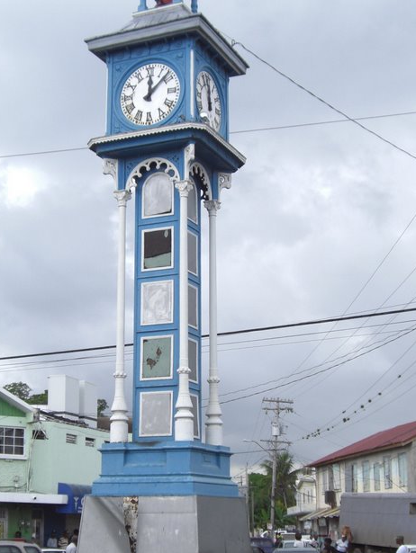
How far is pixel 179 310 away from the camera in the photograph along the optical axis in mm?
13383

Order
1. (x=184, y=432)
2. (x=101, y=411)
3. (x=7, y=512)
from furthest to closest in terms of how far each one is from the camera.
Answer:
(x=101, y=411) > (x=7, y=512) > (x=184, y=432)

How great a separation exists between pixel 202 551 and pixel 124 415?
2432 mm

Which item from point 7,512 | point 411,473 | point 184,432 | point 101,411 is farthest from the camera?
point 101,411

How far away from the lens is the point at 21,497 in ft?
125

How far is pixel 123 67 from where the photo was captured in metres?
14.7

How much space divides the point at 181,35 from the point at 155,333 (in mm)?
4653

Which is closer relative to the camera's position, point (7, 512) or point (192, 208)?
point (192, 208)

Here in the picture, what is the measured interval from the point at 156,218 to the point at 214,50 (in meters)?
3.02

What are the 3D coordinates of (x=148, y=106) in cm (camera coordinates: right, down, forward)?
(-94, -265, 1436)

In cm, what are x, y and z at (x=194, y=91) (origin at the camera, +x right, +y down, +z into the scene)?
(-20, -283, 1409)

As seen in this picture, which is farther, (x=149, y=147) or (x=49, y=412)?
(x=49, y=412)

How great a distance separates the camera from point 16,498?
37.8m

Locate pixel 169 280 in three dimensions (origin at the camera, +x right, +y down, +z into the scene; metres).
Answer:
(-0.57, 0.05, 13.63)

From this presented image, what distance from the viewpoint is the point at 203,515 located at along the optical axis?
12.1 meters

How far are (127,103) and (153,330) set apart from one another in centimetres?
372

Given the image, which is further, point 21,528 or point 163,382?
point 21,528

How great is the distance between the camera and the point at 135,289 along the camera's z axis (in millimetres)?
13849

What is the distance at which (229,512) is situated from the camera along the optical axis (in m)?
12.8

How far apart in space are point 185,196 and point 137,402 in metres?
3.15

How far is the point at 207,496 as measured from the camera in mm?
12379

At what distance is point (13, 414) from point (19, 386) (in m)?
19.7

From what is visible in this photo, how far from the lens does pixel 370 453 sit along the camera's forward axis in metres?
51.9
